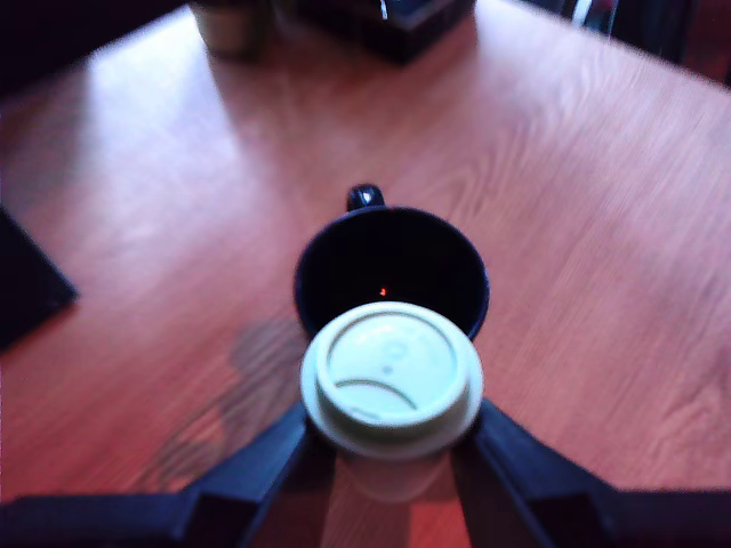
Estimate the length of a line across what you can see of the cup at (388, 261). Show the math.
Actual size ≈ 7.9 cm
Opposite edges: (298, 261), (483, 262)
Apparent size = √((483 - 298)² + (262 - 261)²) = 185 px
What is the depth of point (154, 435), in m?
0.277
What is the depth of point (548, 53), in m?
0.448
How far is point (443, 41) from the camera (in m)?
0.456
